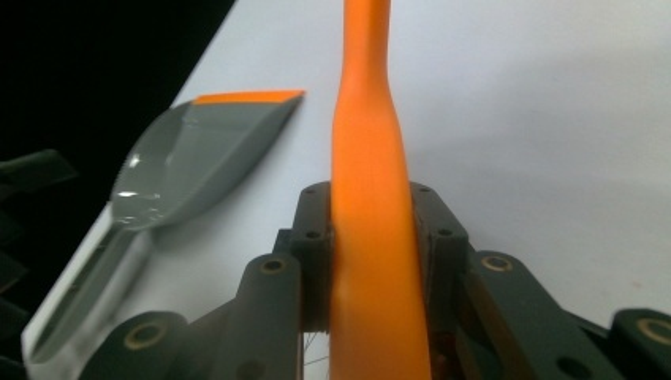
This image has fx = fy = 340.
Identify the one closer to the camera: the spot at (454, 41) or the spot at (253, 95).
A. the spot at (253, 95) B. the spot at (454, 41)
B. the spot at (454, 41)
Which is further off, the spot at (266, 100) or the spot at (307, 167)?
A. the spot at (307, 167) B. the spot at (266, 100)
B. the spot at (266, 100)
Depth to the spot at (372, 271), please.
A. 1.8cm B. 3.7cm C. 7.8cm
C. 7.8cm
farther from camera: the spot at (594, 162) or the spot at (407, 258)?
A. the spot at (594, 162) B. the spot at (407, 258)
A. the spot at (594, 162)
I'd like to know the distance between the spot at (594, 162) and the spot at (253, 95).
A. 13.3cm B. 47.5cm C. 89.7cm D. 25.1cm
D. 25.1cm
